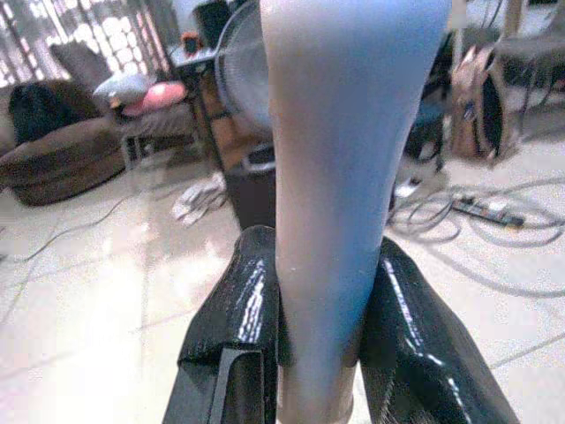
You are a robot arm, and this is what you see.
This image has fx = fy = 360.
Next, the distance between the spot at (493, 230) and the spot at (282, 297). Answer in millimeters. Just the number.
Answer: 1216
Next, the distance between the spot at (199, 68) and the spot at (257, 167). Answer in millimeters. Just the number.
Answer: 386
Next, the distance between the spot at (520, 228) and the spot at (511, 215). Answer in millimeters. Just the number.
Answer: 59
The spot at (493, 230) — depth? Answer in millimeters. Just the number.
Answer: 1103
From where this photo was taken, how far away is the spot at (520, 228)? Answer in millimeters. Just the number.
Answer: 1087
